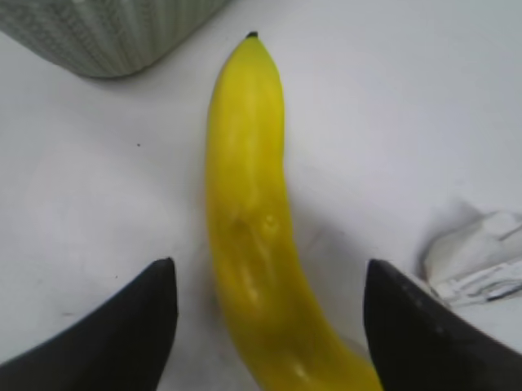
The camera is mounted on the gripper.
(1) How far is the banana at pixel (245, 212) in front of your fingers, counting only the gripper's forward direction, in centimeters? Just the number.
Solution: 3
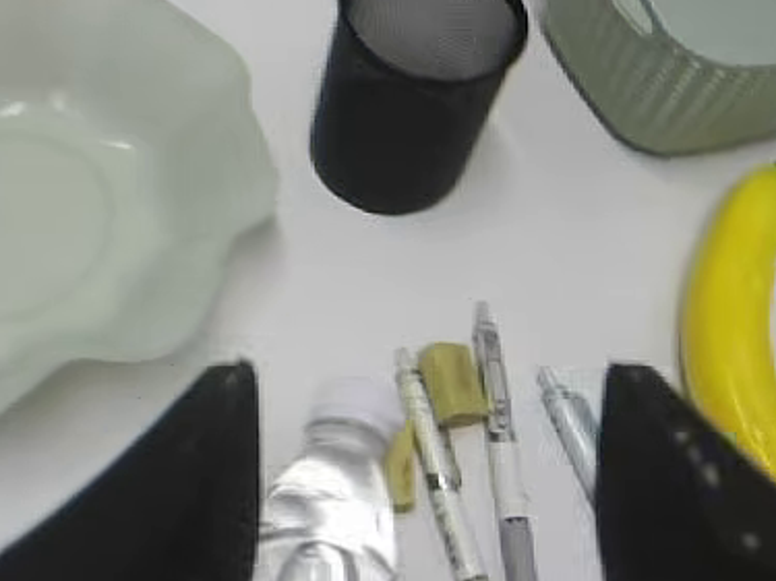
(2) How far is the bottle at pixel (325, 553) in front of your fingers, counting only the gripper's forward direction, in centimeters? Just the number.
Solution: 16
